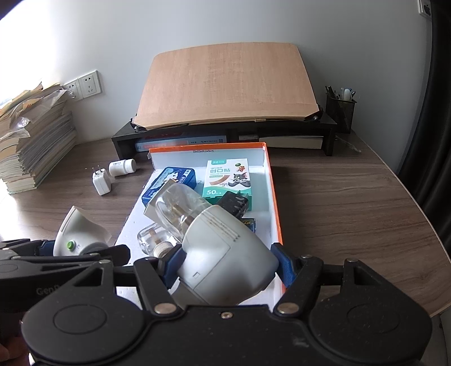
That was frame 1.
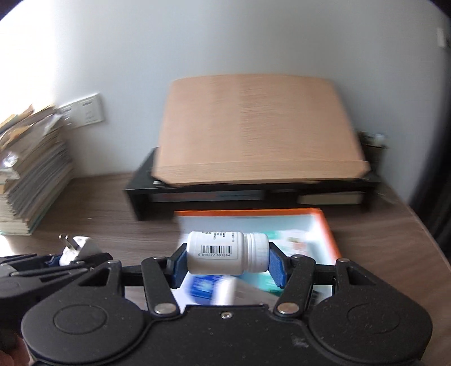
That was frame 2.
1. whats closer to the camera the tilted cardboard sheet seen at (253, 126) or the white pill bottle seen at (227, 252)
The white pill bottle.
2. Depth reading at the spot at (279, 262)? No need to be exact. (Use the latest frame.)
Approximately 10 cm.
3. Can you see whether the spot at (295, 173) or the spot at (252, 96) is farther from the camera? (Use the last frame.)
The spot at (252, 96).
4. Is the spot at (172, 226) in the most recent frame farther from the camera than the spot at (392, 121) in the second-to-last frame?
No.
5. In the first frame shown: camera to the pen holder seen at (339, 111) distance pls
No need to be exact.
Approximately 46 cm.
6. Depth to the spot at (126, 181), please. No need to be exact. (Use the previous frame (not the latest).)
Approximately 40 cm.
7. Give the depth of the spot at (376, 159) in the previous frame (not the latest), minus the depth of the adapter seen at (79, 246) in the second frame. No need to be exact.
24 cm.
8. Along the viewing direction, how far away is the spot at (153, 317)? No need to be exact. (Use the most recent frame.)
Approximately 5 cm.
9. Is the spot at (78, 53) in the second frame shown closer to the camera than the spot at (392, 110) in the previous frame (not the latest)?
Yes.
